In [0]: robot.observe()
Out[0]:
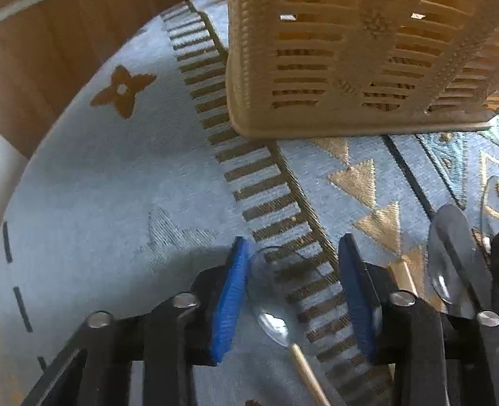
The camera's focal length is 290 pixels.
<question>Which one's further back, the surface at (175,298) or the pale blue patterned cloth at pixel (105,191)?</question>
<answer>pale blue patterned cloth at pixel (105,191)</answer>
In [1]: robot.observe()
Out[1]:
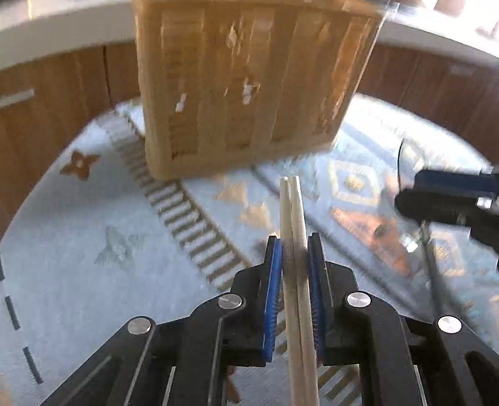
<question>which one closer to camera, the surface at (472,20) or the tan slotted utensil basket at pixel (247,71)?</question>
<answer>tan slotted utensil basket at pixel (247,71)</answer>
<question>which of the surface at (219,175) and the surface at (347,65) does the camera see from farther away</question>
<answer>surface at (219,175)</answer>
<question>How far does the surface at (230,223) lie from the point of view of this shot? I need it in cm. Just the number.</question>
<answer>21.9</answer>
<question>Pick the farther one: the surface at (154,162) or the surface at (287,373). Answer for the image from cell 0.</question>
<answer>surface at (154,162)</answer>
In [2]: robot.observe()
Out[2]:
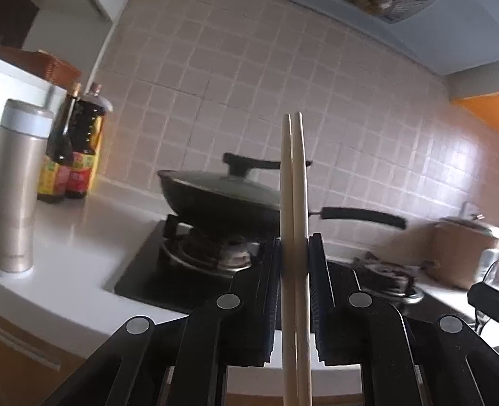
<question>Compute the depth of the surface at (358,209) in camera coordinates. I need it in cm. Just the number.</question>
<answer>53.5</answer>
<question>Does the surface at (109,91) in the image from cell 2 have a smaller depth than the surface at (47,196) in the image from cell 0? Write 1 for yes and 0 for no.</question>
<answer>0</answer>
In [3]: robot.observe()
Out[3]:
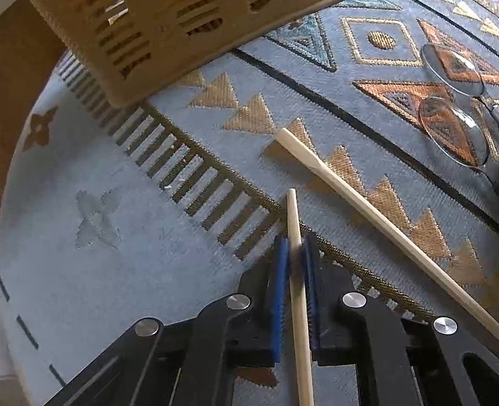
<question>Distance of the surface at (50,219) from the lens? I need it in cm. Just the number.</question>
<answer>15.6</answer>
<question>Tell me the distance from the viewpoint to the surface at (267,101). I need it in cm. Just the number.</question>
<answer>15.2</answer>
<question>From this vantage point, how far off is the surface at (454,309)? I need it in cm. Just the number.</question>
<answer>11.0</answer>
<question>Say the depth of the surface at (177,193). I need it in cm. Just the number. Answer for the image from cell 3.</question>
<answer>14.6</answer>
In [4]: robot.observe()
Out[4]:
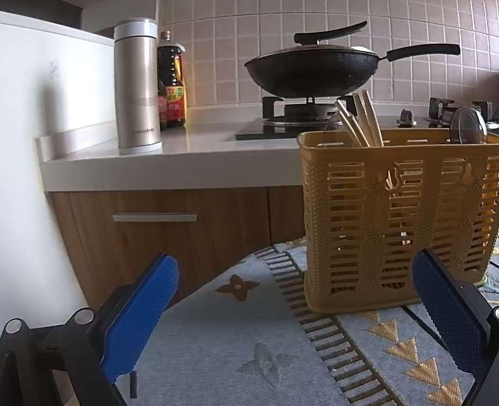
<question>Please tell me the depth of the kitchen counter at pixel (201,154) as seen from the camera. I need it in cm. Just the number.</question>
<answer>38.0</answer>
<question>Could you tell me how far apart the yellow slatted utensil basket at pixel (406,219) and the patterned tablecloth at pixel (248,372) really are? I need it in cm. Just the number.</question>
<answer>16.2</answer>
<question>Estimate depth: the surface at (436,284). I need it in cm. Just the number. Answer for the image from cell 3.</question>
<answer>11.5</answer>
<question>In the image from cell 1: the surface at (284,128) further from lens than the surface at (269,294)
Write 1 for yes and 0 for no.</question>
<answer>1</answer>
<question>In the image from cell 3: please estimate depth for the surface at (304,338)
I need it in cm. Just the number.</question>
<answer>11.9</answer>
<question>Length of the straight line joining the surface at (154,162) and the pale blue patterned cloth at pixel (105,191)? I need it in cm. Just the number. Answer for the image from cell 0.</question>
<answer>2.6</answer>
